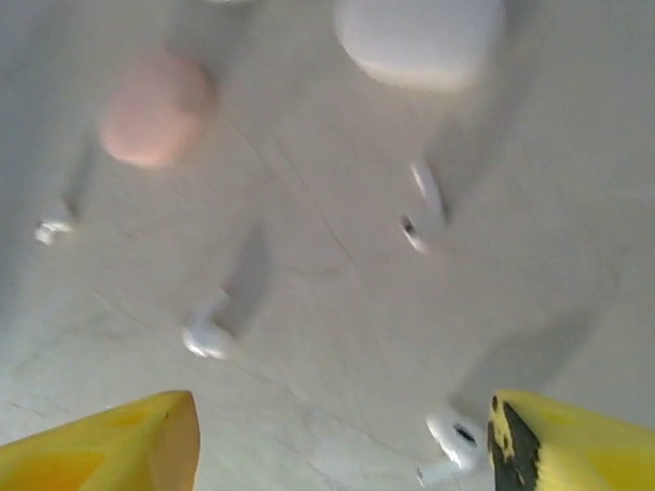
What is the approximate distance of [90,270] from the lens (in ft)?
0.984

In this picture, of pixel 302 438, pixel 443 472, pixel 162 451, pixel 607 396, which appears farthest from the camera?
pixel 302 438

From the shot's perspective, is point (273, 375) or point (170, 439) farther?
point (273, 375)

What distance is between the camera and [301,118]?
0.751 ft

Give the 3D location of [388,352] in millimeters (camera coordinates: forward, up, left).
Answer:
(211, -42, -24)

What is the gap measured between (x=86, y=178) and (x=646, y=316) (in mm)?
282

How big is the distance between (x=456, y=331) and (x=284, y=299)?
0.078 metres

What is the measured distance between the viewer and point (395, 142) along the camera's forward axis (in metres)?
0.208

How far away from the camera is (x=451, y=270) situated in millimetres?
198

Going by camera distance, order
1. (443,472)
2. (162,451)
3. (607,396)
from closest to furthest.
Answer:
(162,451) → (607,396) → (443,472)

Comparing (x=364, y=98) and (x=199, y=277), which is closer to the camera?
(x=364, y=98)

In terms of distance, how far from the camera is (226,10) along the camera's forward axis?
0.248 metres

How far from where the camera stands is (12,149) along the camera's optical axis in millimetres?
337

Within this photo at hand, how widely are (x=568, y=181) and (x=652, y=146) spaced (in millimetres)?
27

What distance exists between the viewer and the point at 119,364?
28.9 cm

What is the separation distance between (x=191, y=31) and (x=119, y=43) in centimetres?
5.4

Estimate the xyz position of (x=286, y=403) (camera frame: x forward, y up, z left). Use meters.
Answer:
(0.235, -0.069, 0.018)

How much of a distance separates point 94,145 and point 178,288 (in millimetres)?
102

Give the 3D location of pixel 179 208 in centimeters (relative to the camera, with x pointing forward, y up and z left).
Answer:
(26.5, 1.9, 7.5)

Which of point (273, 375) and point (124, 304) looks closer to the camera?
point (273, 375)

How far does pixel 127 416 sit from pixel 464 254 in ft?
0.464

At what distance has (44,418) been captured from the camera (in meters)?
0.322

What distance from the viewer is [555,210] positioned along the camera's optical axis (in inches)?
7.06
